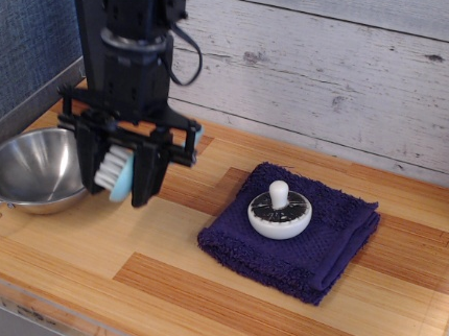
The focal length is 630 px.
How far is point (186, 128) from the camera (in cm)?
40.4
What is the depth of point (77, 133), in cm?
42.4
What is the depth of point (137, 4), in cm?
37.4
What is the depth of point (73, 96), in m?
0.421
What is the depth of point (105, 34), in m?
0.388
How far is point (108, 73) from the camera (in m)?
0.400
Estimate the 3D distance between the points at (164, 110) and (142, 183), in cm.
5.1
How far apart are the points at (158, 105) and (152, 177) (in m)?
0.049
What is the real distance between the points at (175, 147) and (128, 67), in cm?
5.9
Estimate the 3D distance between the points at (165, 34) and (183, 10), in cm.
1.9
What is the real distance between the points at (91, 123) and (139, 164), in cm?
4.3
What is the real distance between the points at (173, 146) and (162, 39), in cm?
6.8
